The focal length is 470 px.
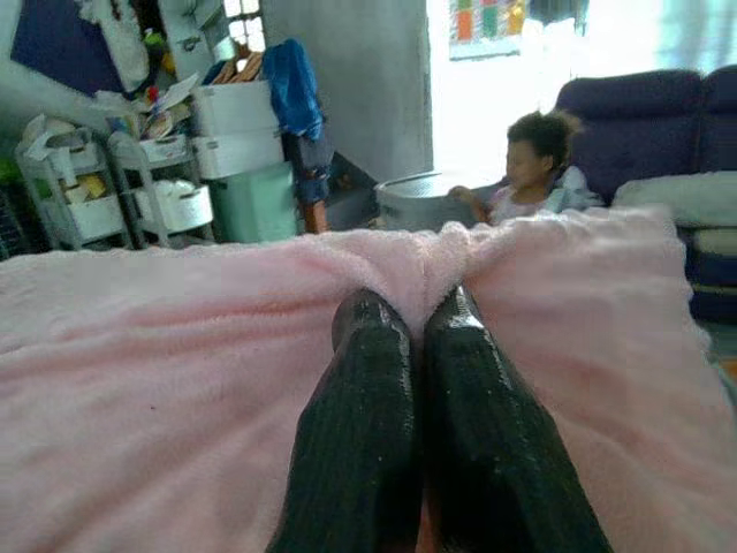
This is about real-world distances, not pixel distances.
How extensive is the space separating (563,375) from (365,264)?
5.2 centimetres

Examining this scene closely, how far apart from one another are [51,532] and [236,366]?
44mm

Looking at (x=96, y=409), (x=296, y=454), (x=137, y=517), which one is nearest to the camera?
(x=296, y=454)

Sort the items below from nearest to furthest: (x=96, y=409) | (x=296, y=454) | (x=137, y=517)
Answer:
(x=296, y=454) → (x=137, y=517) → (x=96, y=409)

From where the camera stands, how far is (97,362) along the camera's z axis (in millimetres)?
115

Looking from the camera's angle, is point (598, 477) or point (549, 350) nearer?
point (598, 477)

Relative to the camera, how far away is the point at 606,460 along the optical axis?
0.090m

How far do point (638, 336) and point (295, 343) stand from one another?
83mm

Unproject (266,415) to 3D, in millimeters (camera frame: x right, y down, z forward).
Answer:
(-22, 31, 100)

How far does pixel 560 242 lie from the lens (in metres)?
0.128

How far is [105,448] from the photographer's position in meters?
0.097

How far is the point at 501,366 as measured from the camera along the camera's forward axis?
0.067m

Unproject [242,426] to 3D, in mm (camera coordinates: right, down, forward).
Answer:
(-27, 33, 99)

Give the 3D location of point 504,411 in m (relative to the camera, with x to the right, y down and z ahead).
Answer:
(0.017, 0.018, 0.060)

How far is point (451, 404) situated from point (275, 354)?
0.184 ft

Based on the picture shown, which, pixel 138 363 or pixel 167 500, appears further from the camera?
pixel 138 363

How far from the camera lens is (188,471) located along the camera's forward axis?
9.2 centimetres

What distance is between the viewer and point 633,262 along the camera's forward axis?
12.8cm

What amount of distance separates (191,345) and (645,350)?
0.357 ft

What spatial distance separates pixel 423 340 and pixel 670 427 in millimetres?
59

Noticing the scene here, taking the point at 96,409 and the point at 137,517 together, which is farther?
the point at 96,409

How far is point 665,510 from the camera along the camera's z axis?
81 mm

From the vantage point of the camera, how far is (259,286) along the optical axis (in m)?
0.118
